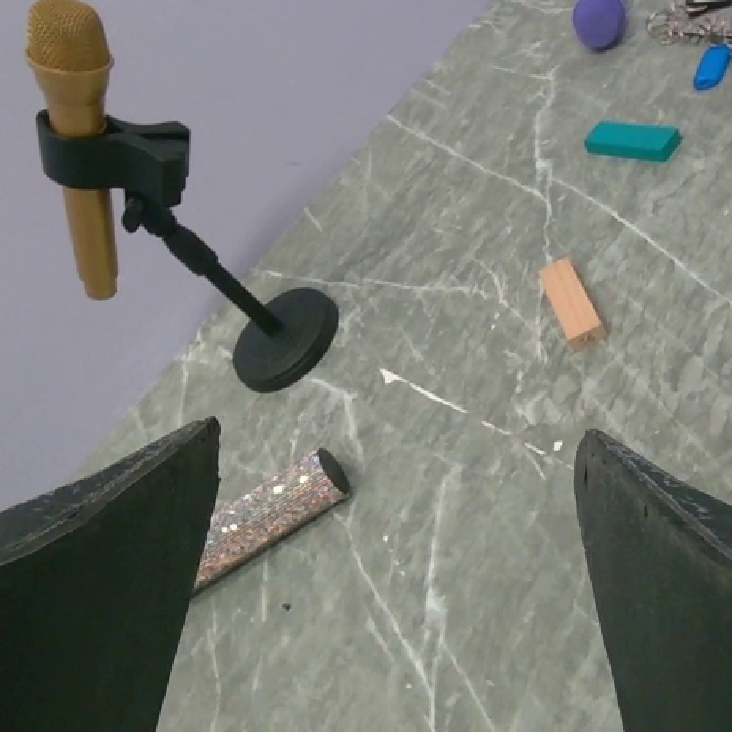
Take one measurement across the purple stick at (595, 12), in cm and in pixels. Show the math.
Physical size ≈ 4.8 cm
Edge pixels: (573, 12), (625, 12)
Apparent size = 625 − 573 = 52 px
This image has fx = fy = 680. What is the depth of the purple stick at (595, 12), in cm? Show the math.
Distance from the camera = focal length × physical size / apparent size = 680 × 4.8 / 52 = 62.8 cm
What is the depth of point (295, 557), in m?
0.480
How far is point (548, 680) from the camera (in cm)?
34.8
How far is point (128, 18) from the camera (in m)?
0.605
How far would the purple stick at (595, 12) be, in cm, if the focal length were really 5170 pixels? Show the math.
Distance from the camera = focal length × physical size / apparent size = 5170 × 4.8 / 52 = 477.2 cm
